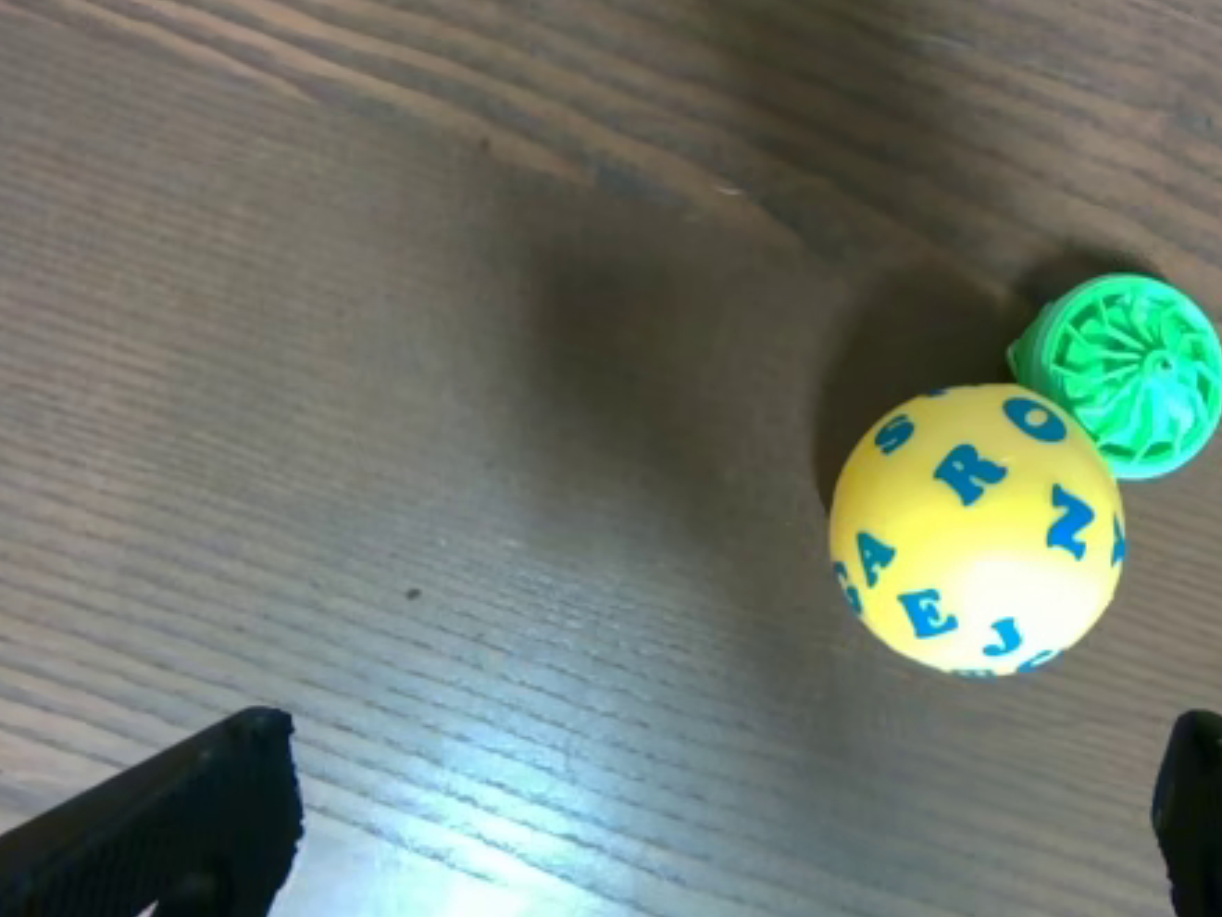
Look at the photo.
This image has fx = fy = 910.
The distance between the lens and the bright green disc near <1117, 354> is 22.0cm.
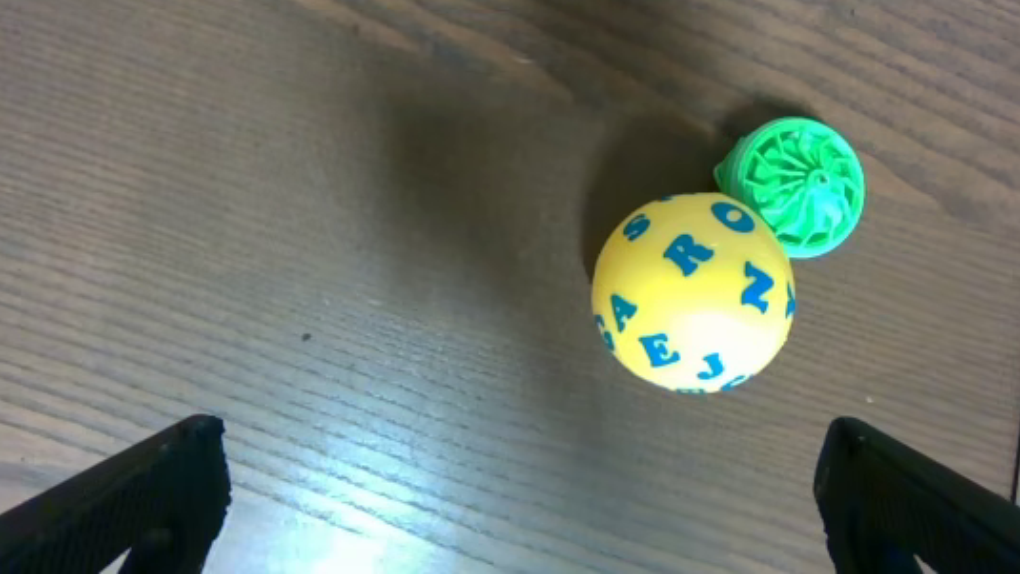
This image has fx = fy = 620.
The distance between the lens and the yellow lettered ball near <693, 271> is 18.1cm.
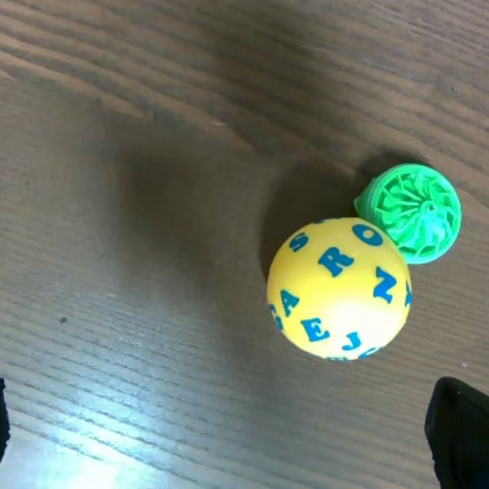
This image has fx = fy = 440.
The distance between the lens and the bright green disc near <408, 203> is 22.0cm.
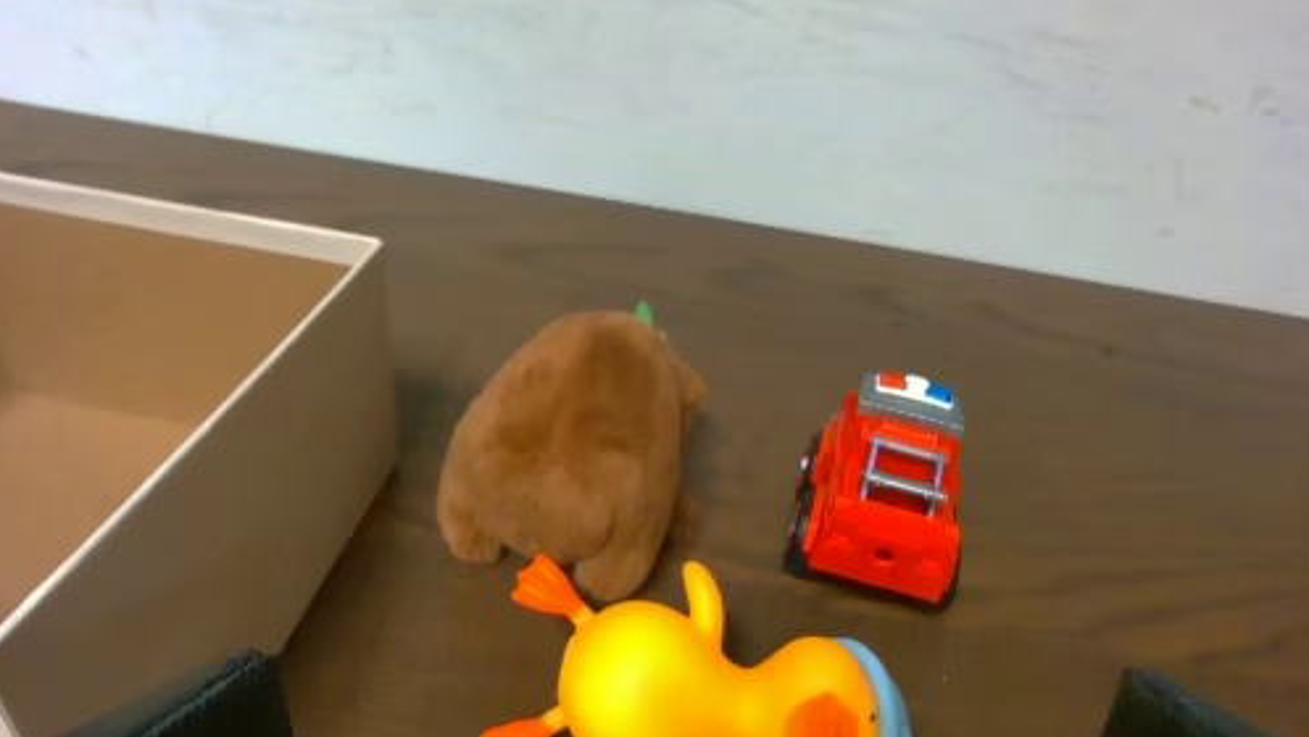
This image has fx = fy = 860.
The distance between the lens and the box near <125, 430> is 35.1cm.
